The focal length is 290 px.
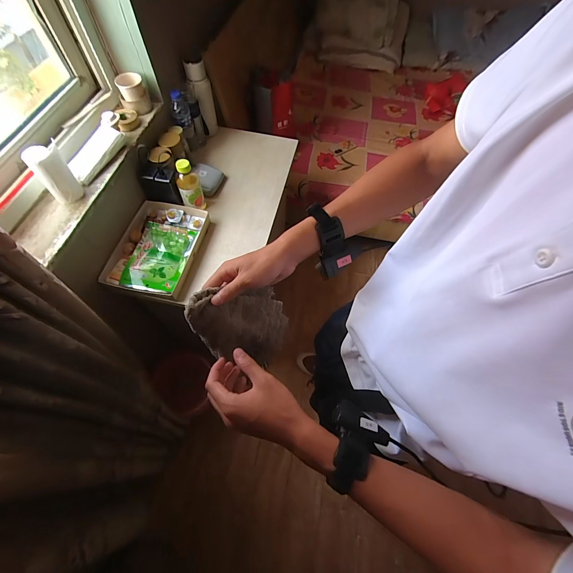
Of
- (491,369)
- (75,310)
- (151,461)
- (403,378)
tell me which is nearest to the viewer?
(491,369)

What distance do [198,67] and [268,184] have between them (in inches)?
16.65

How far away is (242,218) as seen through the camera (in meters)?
0.961

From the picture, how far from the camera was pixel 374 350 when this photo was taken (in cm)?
38.6

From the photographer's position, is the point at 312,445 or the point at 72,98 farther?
the point at 72,98

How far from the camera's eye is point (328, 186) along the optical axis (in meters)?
1.422

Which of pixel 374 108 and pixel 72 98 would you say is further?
pixel 374 108

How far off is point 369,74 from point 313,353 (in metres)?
1.701

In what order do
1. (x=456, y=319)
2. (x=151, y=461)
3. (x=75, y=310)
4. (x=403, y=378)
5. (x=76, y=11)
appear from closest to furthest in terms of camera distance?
(x=456, y=319), (x=403, y=378), (x=75, y=310), (x=76, y=11), (x=151, y=461)

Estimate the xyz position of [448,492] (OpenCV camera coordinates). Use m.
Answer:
(0.178, 0.226, 0.320)

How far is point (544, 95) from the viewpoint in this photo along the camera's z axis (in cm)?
20.4

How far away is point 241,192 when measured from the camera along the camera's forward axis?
1008 mm

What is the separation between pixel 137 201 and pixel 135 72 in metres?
0.369

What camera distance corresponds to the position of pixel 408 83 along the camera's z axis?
5.755 feet

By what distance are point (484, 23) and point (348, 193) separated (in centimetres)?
223.6

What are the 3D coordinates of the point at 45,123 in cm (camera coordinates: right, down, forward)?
(-64.8, -43.8, 78.2)

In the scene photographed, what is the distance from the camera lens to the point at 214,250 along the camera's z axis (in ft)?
2.913

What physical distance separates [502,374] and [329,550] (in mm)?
1189

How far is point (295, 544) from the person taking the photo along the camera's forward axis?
101.2cm

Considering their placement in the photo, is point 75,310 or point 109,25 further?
point 109,25

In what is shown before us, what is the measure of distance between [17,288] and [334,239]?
0.461 m

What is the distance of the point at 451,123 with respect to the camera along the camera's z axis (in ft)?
1.183

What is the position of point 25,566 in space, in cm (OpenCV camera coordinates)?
(-48.1, 51.6, 53.6)
